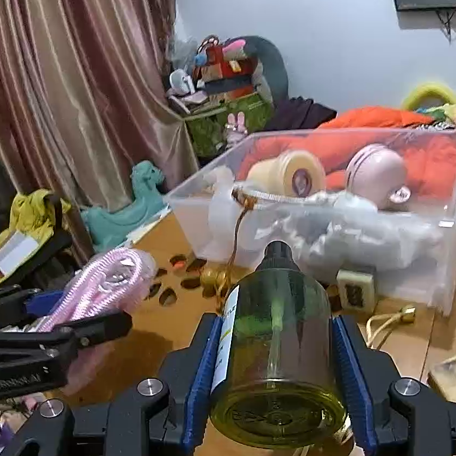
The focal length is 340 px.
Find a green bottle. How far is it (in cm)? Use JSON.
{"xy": [275, 396], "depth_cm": 8.3}
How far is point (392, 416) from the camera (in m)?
0.069
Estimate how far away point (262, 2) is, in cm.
168.9
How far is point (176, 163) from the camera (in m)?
2.043
